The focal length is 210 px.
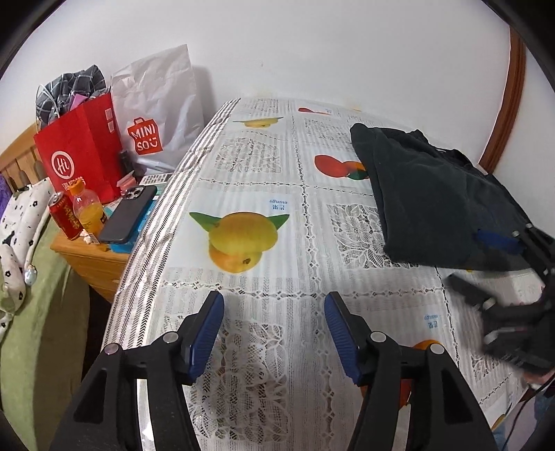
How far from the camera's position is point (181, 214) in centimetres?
17.8

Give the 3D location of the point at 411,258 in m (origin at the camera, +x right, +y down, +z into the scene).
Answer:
(0.123, 0.016, 0.161)

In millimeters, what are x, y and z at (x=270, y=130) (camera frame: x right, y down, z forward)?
(-6, -173, 303)

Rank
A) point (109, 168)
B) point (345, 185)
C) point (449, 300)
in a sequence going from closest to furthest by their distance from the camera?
point (449, 300)
point (345, 185)
point (109, 168)

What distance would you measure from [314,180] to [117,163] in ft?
1.574

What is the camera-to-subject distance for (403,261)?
163 millimetres

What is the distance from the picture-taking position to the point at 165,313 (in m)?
0.121

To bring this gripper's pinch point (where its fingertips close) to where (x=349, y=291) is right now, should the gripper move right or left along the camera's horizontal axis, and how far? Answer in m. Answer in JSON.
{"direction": "right", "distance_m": 0.054}

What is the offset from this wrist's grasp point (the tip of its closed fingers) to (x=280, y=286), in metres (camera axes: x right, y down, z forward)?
(0.004, -0.005, 0.012)

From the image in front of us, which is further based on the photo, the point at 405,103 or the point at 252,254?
the point at 405,103

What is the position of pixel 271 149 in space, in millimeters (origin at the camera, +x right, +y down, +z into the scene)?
(-4, -123, 266)

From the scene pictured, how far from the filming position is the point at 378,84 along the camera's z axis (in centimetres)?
40.7

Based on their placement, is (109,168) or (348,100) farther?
(348,100)

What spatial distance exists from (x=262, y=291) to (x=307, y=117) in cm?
37.5

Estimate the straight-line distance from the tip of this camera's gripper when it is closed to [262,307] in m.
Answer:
0.011

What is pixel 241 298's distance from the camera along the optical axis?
0.439 feet

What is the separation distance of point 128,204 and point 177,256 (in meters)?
0.278

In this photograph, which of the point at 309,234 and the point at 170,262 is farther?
the point at 309,234

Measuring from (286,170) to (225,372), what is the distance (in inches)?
8.23

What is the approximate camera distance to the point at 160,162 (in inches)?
17.67

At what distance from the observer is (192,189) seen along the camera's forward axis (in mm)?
201

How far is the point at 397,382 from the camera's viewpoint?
0.163ft

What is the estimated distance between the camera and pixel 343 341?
0.274 ft

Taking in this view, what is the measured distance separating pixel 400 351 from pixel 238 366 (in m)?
0.086

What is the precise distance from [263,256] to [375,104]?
57.0 centimetres

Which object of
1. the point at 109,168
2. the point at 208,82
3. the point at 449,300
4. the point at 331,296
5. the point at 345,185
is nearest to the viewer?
the point at 331,296

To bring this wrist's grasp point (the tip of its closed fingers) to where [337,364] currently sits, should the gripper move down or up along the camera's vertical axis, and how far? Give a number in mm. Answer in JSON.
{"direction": "down", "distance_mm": 39}
